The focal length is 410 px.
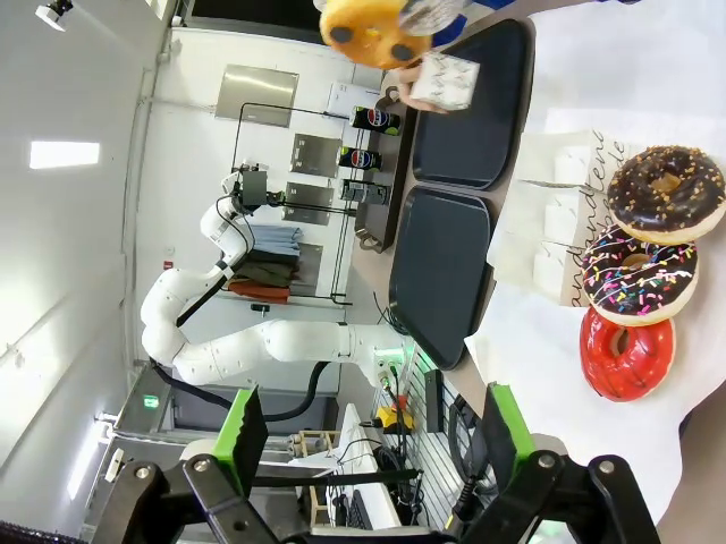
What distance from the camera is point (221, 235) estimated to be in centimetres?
113.1

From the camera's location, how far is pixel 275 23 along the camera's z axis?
3529 mm

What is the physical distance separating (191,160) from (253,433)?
4.158 metres

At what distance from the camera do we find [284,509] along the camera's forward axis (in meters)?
2.273

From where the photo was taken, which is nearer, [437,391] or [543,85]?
[543,85]

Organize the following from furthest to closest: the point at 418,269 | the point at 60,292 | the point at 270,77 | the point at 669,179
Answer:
the point at 270,77
the point at 60,292
the point at 418,269
the point at 669,179

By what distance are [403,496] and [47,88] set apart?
3.080 m

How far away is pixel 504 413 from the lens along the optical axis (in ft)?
0.358

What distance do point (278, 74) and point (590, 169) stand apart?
404.7cm

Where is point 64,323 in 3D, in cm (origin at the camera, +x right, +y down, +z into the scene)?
(-231.1, 33.5, 256.4)

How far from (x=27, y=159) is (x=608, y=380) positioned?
9.873 feet

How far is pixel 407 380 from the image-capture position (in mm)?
1108

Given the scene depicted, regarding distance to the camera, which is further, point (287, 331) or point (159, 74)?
point (159, 74)

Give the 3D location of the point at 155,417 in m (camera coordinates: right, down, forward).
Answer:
(-2.120, 1.404, 3.662)

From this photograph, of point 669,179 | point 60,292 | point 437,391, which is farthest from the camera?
point 60,292

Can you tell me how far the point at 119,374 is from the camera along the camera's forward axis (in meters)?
3.541

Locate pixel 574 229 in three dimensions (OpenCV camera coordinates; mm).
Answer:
(177, -43, 313)

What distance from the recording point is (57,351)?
8.030 feet

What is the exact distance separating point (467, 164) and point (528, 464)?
1.921 ft

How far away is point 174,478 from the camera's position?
8.9cm

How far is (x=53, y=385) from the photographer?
2365mm

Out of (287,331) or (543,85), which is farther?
(287,331)

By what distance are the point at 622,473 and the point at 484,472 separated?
727 millimetres
